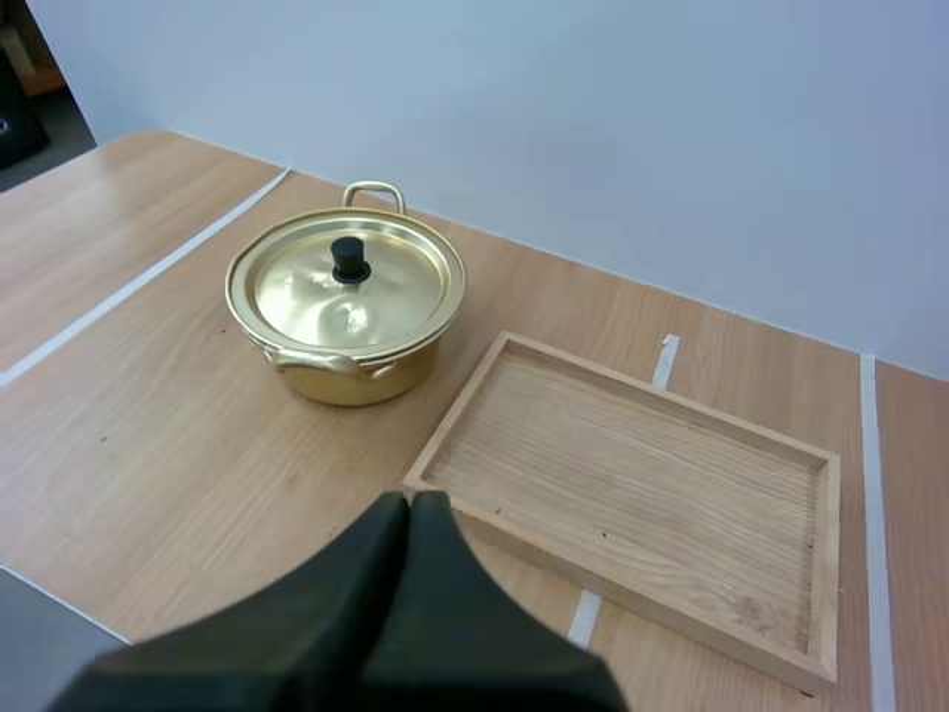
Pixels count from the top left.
Toward the pot at (347, 292): must the wooden tray at (679, 511) shift left or right in the frame?
left
Answer down or up: on screen, which way is the wooden tray at (679, 511) from the pot at (347, 292)?
down
